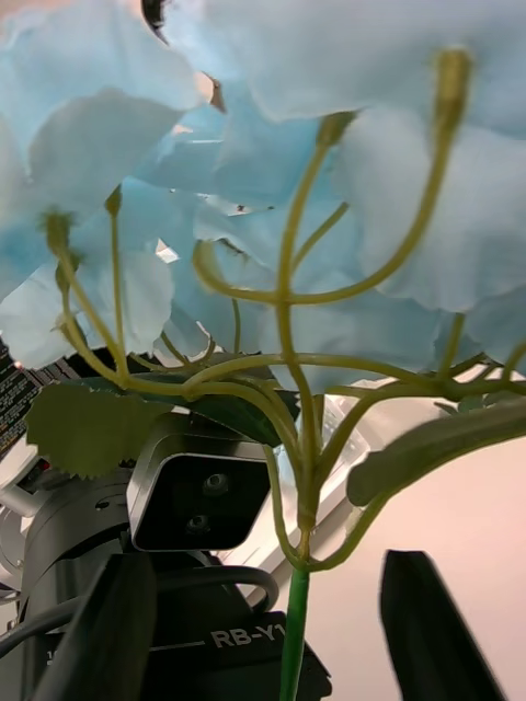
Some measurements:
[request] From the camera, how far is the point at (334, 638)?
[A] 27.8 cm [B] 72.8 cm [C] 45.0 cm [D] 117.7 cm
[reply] [C] 45.0 cm
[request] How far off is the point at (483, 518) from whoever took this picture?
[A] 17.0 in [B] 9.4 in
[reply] [A] 17.0 in
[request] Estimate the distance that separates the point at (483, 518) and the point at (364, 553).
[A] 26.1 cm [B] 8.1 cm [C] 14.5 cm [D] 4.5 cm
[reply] [C] 14.5 cm
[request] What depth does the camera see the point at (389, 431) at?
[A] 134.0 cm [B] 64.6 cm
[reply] [B] 64.6 cm
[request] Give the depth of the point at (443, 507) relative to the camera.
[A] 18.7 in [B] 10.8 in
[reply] [A] 18.7 in
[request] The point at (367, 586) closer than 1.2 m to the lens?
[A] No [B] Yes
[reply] [B] Yes
